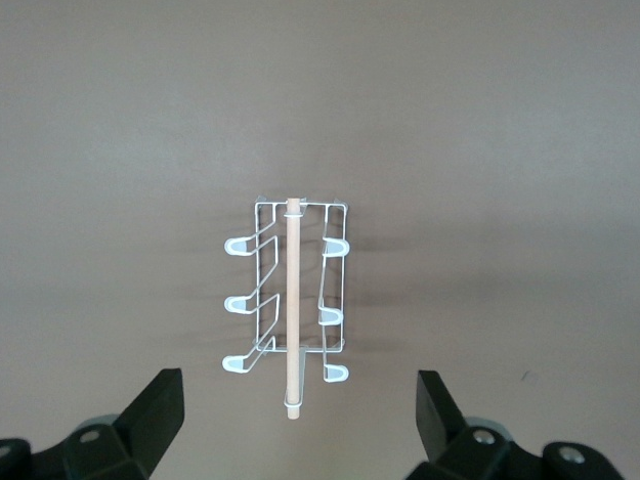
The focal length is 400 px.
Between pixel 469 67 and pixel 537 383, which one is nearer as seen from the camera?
pixel 469 67

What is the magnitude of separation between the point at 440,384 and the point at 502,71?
55.8cm

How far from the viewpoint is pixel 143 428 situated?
11.8 centimetres

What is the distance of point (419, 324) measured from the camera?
2.008ft

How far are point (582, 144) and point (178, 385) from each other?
63.9 centimetres

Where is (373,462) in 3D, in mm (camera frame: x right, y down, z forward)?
(88, 366, 645)

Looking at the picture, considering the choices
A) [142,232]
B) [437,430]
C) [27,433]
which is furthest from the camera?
[27,433]

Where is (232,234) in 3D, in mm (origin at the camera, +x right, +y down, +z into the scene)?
(-130, -8, 595)

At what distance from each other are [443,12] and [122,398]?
2.486 ft

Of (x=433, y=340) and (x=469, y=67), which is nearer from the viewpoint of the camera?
(x=469, y=67)

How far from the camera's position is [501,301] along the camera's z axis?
1.987 ft

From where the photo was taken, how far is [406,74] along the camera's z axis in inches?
22.09

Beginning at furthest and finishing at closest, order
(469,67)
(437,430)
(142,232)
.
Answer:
1. (142,232)
2. (469,67)
3. (437,430)

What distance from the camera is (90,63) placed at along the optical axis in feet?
1.847

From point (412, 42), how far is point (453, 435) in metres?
0.561

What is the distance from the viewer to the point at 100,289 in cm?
60.8

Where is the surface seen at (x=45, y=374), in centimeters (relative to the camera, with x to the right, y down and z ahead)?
(-43.6, 21.3, 62.8)

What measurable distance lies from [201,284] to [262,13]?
0.399 metres

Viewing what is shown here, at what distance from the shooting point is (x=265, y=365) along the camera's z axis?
624 millimetres

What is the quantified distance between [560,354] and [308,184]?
47.7 centimetres

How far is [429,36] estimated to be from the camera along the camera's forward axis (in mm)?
554

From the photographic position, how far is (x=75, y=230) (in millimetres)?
596

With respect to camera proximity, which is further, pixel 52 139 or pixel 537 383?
pixel 537 383
